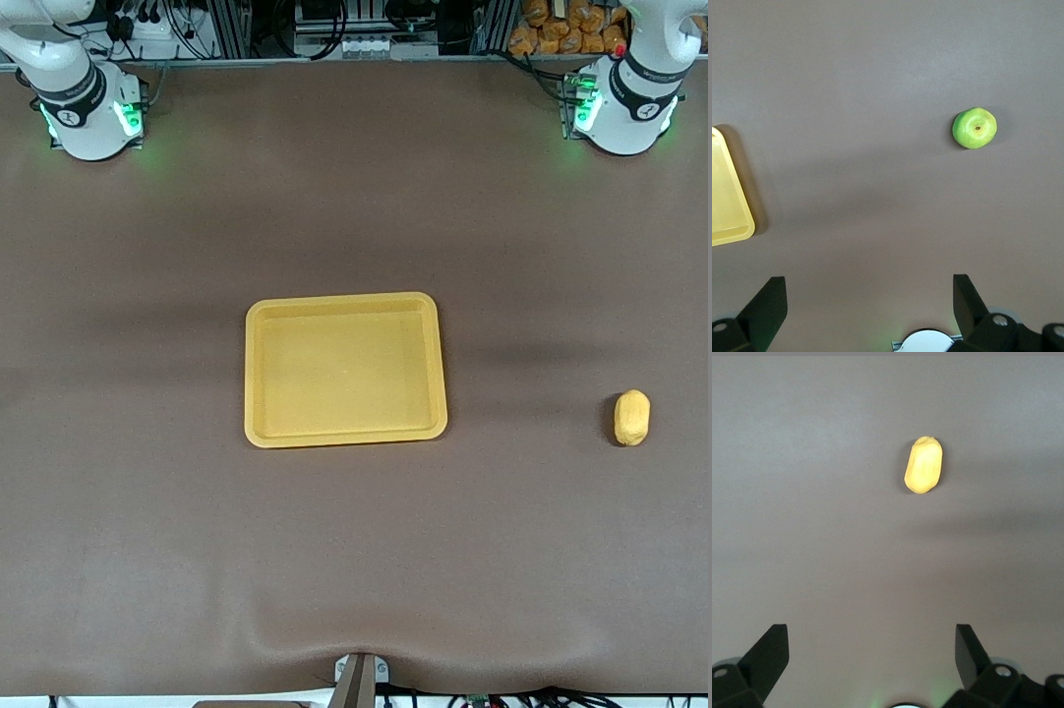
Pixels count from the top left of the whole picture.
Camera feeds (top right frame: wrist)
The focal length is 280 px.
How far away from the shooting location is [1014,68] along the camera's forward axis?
55.6 cm

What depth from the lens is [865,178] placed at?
625mm

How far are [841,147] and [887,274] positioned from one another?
32.2 cm

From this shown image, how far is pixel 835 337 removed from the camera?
0.731 m

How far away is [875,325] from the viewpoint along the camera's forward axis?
2.348ft

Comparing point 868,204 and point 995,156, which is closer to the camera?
point 995,156

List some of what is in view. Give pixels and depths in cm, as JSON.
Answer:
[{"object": "apple", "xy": [975, 128], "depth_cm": 52.7}]

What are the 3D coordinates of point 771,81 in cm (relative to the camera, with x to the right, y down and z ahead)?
(-24.2, -19.5, 58.6)

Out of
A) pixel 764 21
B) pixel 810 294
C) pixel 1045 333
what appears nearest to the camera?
pixel 1045 333

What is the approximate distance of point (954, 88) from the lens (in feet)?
1.876

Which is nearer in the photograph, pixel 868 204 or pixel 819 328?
pixel 868 204

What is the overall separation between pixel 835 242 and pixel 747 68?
42.1 centimetres

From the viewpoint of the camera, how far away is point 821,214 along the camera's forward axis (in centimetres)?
65.1

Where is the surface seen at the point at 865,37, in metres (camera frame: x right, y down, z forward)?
(-0.044, -0.272, 0.557)

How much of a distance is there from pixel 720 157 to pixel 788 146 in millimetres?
159

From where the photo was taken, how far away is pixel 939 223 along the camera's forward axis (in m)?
0.641

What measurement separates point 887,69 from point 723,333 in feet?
1.788

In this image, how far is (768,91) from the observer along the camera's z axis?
59.1 cm
